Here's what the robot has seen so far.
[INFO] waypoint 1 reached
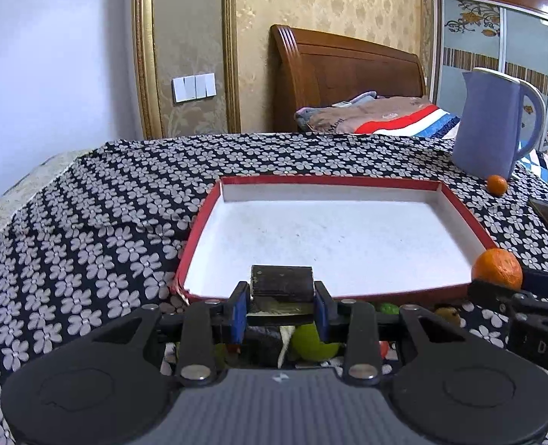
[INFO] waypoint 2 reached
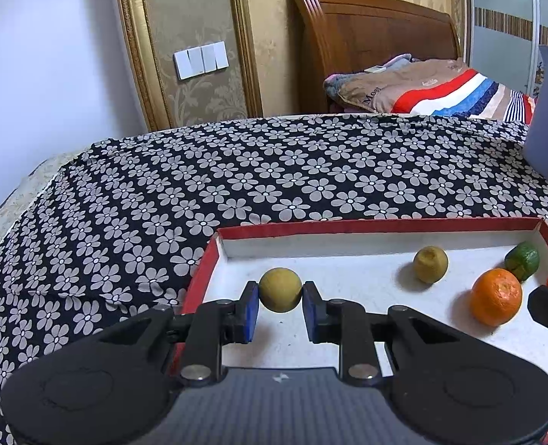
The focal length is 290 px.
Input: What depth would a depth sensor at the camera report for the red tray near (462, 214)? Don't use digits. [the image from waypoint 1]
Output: twelve inches
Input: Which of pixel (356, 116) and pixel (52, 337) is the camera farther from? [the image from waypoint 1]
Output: pixel (356, 116)
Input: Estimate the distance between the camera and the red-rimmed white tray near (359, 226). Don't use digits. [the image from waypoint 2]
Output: nine inches
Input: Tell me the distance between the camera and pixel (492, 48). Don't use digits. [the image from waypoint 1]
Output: eighty-two inches
